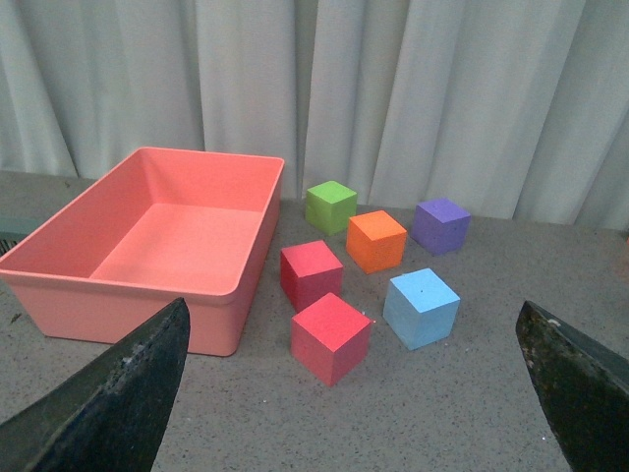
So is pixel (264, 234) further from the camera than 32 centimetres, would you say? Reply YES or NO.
YES
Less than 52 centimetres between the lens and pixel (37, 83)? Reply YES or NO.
NO
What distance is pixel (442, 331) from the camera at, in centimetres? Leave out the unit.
45.6
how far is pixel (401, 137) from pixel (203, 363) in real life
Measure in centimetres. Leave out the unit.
47.3
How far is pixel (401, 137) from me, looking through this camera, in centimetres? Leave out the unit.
66.2
